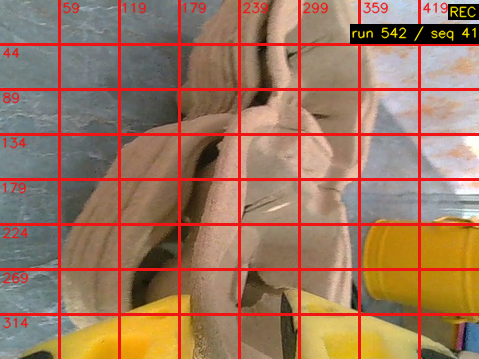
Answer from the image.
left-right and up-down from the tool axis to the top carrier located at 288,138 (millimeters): 19 right and 19 up
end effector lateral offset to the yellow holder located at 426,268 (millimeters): 179 right
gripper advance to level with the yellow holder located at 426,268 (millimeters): 208
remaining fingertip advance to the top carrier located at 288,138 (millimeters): 76
